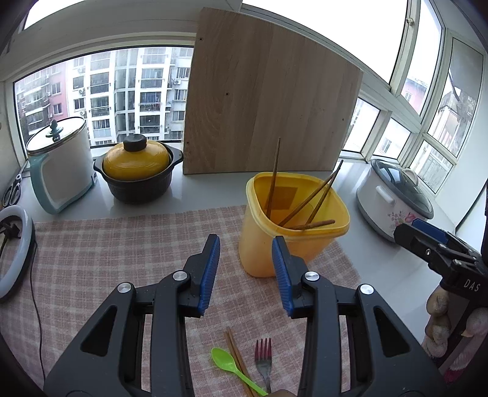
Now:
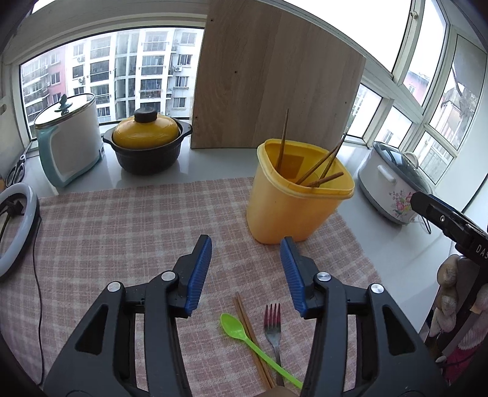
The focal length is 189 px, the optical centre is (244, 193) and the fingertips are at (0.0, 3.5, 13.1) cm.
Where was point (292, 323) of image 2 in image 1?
[284, 355]
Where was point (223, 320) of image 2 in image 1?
[214, 354]
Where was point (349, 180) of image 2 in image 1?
[344, 215]
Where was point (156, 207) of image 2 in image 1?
[148, 239]
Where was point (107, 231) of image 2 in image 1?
[100, 262]
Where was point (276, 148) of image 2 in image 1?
[267, 182]
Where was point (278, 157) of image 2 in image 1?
[268, 193]
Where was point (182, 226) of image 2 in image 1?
[173, 260]
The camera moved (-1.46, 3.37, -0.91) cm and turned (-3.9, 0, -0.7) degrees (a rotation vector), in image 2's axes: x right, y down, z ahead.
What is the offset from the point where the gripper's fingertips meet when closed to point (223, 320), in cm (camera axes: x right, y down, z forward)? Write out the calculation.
Match in image 1: (214, 354)
Lens distortion: too large to triangulate
Depth by eye ≈ 19.3 cm
Right of the camera ≈ -2.5 cm
Down from the camera ≈ 15.7 cm
From the fingertips = (right, down, depth) − fingertips = (-2.5, 15.7, 19.3) − (0.0, 3.5, 13.1) = (-2.5, 12.2, 6.2) cm
Would the fingertips close on that exact spot? no
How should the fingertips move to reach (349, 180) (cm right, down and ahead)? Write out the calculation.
Match in image 1: (344, 215)
Lens distortion: too large to triangulate
Depth by eye ≈ 25.2 cm
Right of the camera ≈ 15.8 cm
Down from the camera ≈ -1.9 cm
From the fingertips = (right, down, depth) − fingertips = (15.8, -1.9, 25.2) − (0.0, 3.5, 13.1) = (15.8, -5.4, 12.1) cm
Would the fingertips close on that exact spot? no
